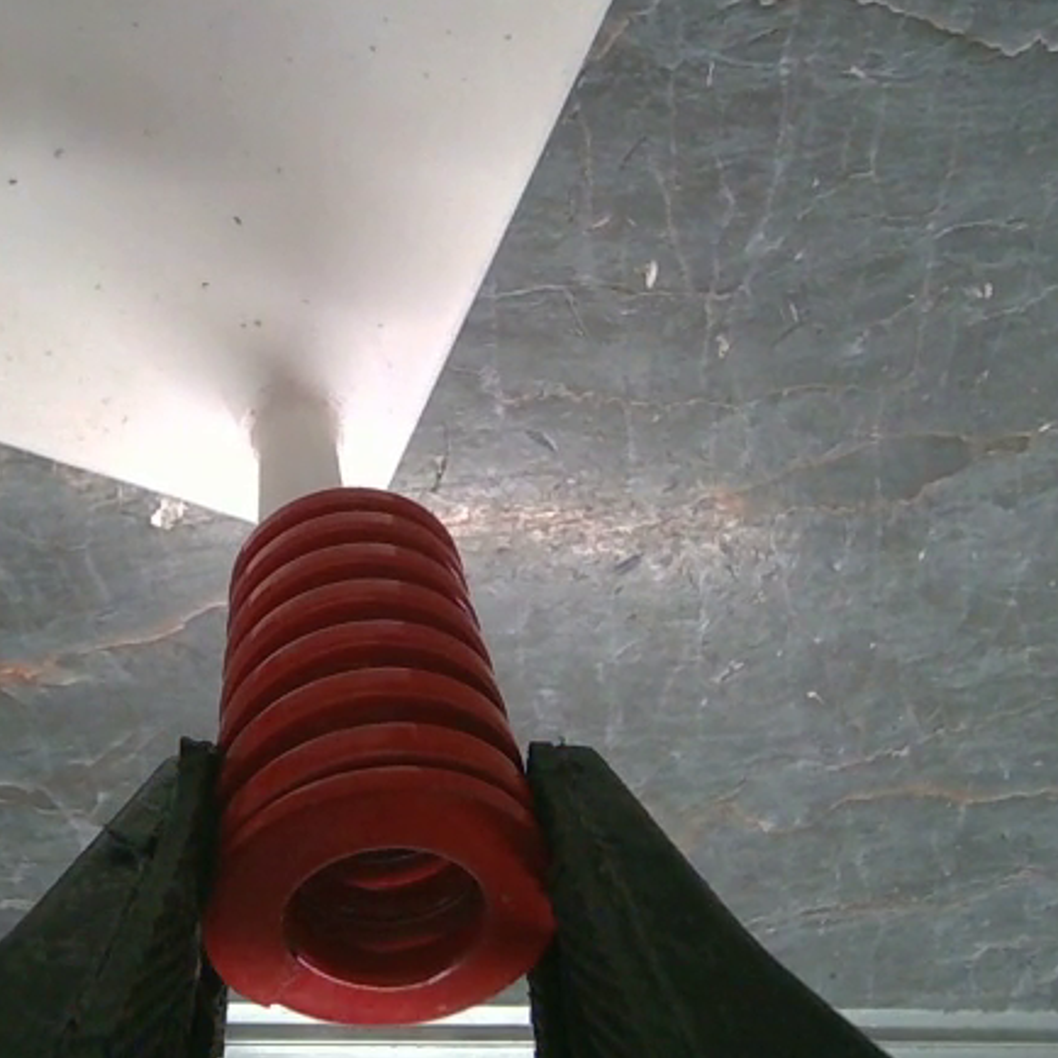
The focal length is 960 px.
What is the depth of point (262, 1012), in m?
0.274
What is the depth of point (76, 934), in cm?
6.3
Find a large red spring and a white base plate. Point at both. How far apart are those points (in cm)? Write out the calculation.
Large red spring: pixel (381, 869), depth ≈ 9.4 cm
White base plate: pixel (208, 157), depth ≈ 15.6 cm
Offset in the image plane ≈ 9.8 cm
Depth offset = 15.6 − 9.4 = 6.2 cm
Distance = √(offset in the image plane² + depth offset²) = √(9.8² + 6.2²) = 11.6 cm
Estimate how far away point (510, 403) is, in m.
0.197
